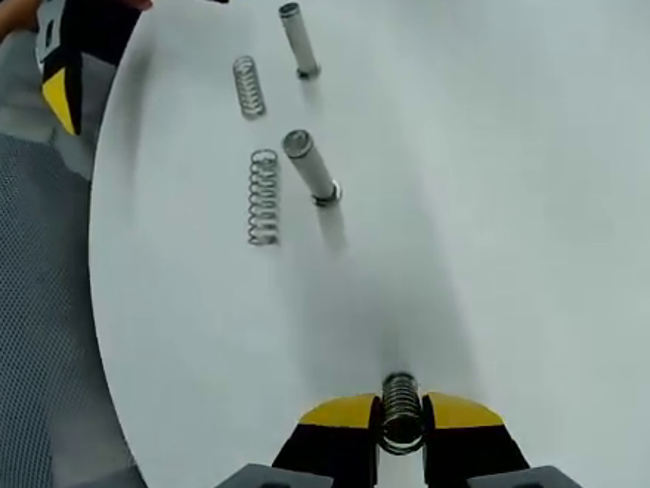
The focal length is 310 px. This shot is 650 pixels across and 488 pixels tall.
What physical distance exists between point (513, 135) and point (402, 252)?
99 mm

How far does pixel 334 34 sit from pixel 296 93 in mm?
62

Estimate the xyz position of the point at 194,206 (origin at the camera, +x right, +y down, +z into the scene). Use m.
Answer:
(-0.082, -0.024, 0.183)

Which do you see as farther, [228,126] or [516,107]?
[228,126]

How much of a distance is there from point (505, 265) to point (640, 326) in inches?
4.21

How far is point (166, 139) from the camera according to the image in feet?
0.664

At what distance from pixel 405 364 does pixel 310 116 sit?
14.9 centimetres

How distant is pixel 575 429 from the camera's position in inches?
4.32

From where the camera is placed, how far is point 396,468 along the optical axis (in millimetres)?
129

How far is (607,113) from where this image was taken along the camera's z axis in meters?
0.143

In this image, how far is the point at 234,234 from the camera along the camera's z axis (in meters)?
0.173

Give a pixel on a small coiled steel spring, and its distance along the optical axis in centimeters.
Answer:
(402, 408), 10.5 centimeters

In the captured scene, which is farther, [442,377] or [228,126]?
[228,126]

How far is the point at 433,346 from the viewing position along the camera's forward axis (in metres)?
0.139

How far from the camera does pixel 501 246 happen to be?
142mm

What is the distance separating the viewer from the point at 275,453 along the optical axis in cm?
14.3

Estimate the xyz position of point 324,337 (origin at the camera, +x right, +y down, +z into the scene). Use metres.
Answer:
(-0.001, 0.046, 0.151)
